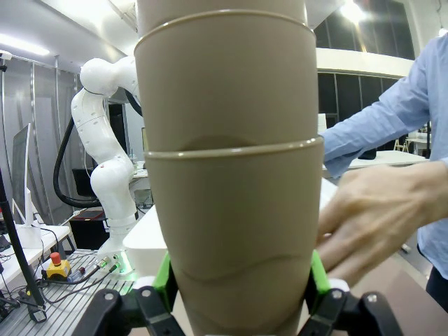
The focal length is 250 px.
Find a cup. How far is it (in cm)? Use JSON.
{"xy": [239, 208], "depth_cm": 7.8}
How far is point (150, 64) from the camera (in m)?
0.074
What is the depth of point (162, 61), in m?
0.071
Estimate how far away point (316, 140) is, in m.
0.083
